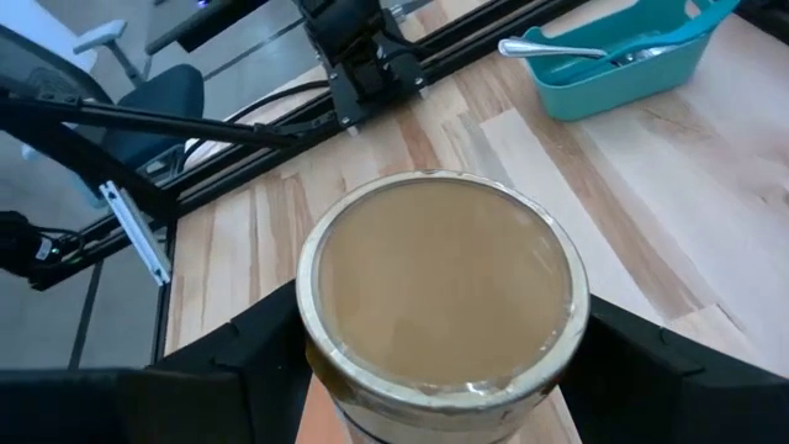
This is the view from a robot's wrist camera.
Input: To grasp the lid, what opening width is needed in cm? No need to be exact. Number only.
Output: 6
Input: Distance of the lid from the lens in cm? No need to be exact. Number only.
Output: 8
